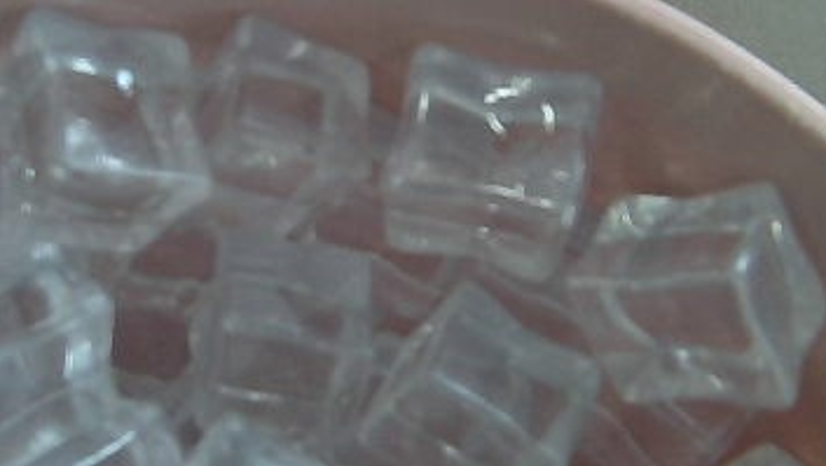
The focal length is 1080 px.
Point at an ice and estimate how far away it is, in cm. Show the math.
Position in the image: (700, 303)
Edges: (577, 315), (822, 289)
Apparent size = sqrt((822 - 577)**2 + (315 - 289)**2) = 246 px
True size ~ 3.0 cm
Distance from the camera = focal length * true size / apparent size = 1080 * 3.0 / 246 = 13.2 cm
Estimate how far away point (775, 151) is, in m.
0.130
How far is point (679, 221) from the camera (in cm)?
14.0
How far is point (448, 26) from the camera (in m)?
0.136
